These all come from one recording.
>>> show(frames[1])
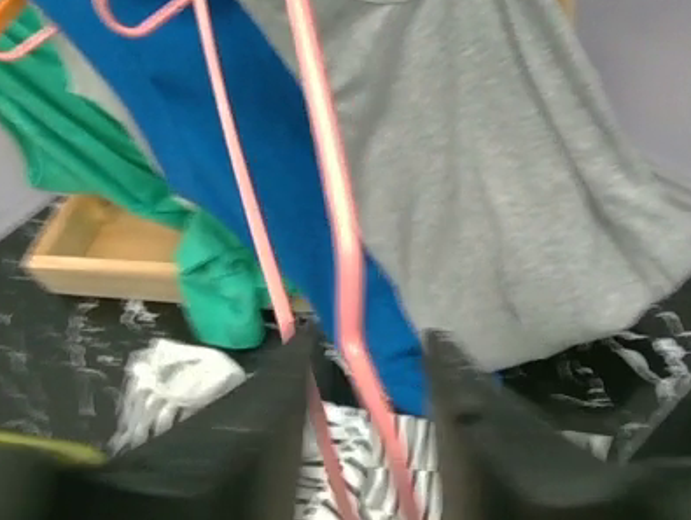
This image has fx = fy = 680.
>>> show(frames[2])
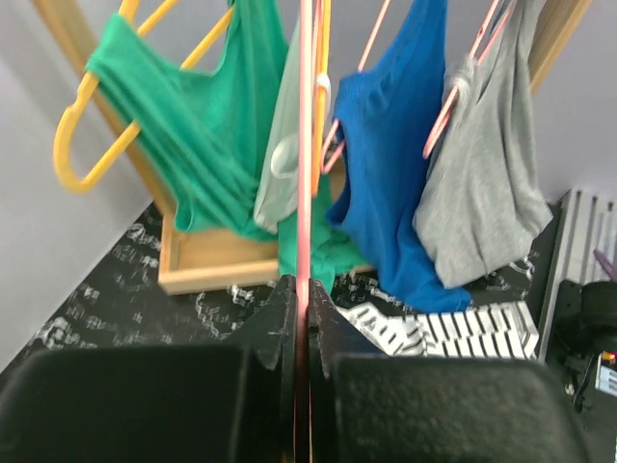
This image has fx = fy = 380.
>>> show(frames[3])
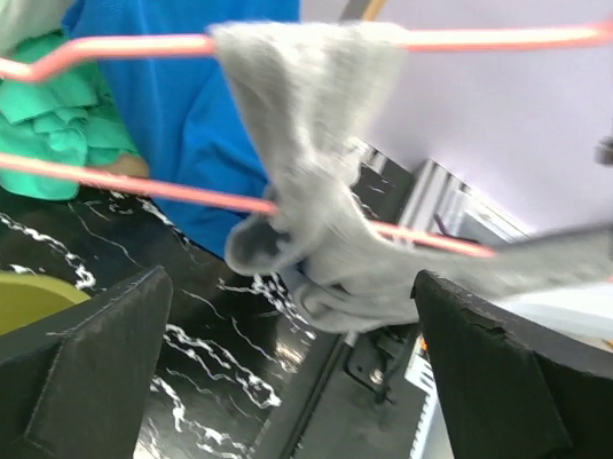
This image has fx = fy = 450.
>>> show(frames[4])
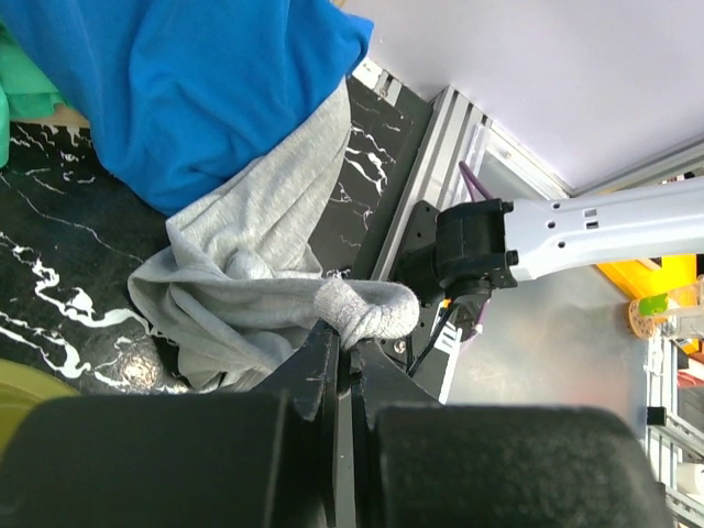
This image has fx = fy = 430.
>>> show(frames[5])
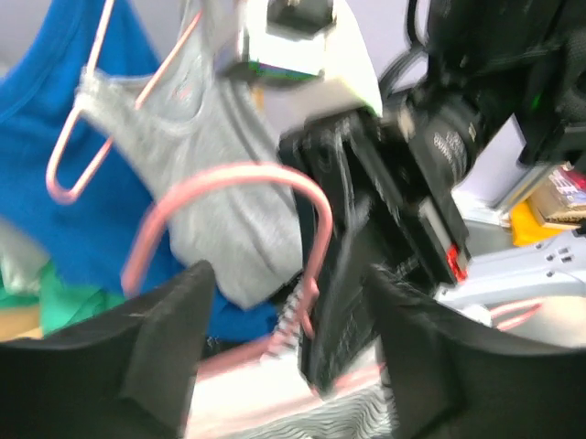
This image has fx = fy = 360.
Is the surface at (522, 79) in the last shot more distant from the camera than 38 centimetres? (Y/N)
N
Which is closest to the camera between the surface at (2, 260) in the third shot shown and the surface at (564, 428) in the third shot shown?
the surface at (564, 428) in the third shot shown
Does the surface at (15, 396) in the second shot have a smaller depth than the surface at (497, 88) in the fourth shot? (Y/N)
Y
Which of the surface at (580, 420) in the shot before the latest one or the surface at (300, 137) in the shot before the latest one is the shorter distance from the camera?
the surface at (580, 420) in the shot before the latest one
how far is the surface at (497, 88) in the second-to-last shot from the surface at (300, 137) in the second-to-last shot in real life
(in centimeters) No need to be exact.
37 centimetres
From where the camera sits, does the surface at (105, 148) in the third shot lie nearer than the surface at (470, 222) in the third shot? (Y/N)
Y
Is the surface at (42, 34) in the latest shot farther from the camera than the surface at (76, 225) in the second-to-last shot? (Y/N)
N
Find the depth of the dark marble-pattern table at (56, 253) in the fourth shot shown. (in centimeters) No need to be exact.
34 centimetres
